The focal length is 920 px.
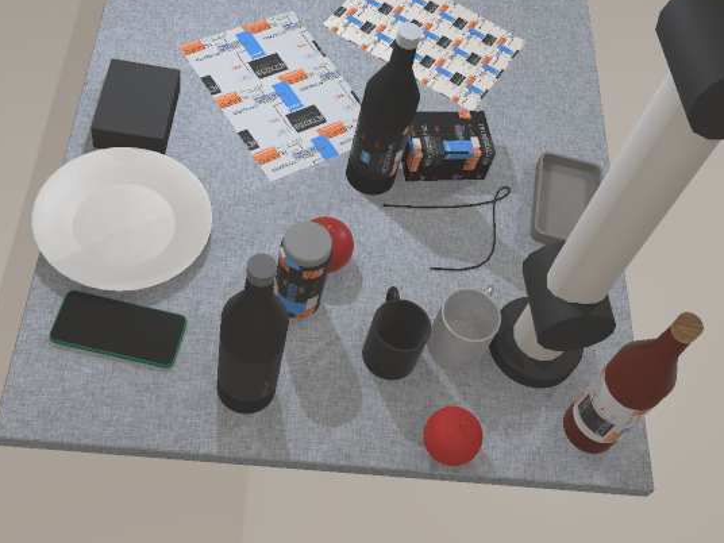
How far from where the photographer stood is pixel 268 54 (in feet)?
4.91

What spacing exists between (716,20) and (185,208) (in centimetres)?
78.2

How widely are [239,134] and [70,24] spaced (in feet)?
3.74

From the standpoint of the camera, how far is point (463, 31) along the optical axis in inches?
63.01

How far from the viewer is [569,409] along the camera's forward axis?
4.019 ft

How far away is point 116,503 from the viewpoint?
68.19 inches

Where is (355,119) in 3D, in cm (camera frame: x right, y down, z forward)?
(-0.9, -24.1, 145.7)

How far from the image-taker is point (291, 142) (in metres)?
1.41

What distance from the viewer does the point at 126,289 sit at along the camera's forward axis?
3.976ft

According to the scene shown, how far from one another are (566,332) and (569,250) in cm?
12.4

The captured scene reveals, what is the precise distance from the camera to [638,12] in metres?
2.70

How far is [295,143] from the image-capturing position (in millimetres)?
1412

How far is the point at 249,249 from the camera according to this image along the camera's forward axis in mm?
1301

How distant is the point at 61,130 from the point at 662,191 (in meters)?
1.61

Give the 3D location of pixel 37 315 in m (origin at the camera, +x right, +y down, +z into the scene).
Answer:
(-0.419, 0.057, 1.200)

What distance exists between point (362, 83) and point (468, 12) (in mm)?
274

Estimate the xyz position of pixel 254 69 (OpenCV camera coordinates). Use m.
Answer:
(-0.172, -0.324, 1.477)
